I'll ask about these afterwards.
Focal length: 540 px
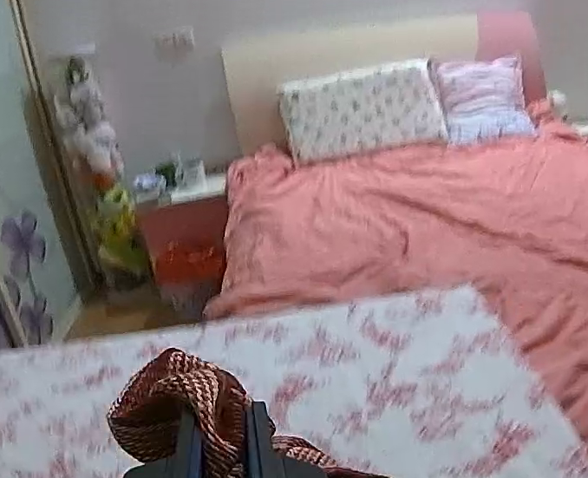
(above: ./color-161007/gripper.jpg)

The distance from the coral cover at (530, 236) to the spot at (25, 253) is 1.8m.
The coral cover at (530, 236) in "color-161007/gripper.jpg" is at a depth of 1.3m.
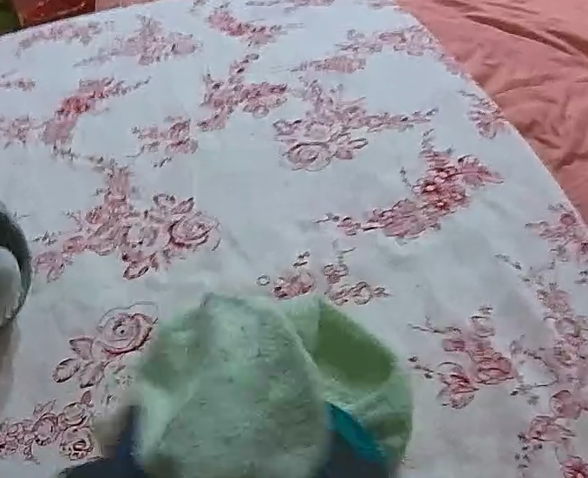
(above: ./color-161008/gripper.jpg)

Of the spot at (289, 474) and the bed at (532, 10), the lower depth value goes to the spot at (289, 474).
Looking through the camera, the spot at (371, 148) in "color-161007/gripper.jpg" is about 2.2m away.
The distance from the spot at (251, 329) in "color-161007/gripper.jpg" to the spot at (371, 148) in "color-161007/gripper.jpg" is 1.7m.
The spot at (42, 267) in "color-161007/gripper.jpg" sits 2.1m from the camera.
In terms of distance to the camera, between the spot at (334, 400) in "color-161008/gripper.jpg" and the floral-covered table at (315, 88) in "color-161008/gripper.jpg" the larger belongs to the floral-covered table at (315, 88) in "color-161008/gripper.jpg".
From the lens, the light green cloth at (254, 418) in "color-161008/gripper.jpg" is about 0.1m away.
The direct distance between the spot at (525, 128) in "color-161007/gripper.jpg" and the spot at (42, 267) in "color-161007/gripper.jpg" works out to 2.2m.
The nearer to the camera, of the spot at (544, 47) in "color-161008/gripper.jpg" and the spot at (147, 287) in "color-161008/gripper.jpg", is the spot at (147, 287) in "color-161008/gripper.jpg".
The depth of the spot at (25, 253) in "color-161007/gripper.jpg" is 2.0m.
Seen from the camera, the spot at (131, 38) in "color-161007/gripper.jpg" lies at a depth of 2.3m.
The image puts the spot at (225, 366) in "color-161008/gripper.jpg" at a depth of 0.1m.
